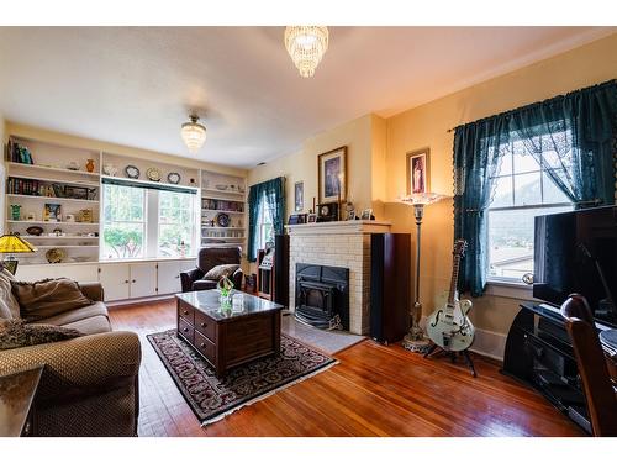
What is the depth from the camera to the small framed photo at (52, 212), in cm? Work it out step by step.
Opposite edges: (52, 203), (52, 221)
Physical size across the line of sight: about 27.5 cm
Size in pixels = 221 - 203 = 18 px
Focal length: about 260 px
Depth = focal length * physical size / size in pixels = 260 * 27.5 / 18 = 397.2 cm
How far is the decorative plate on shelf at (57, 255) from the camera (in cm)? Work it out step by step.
Opposite edges: (45, 255), (66, 255)
Physical size across the line of sight: about 31.6 cm
Size in pixels = 66 - 45 = 21 px
Depth = focal length * physical size / size in pixels = 260 * 31.6 / 21 = 391.2 cm
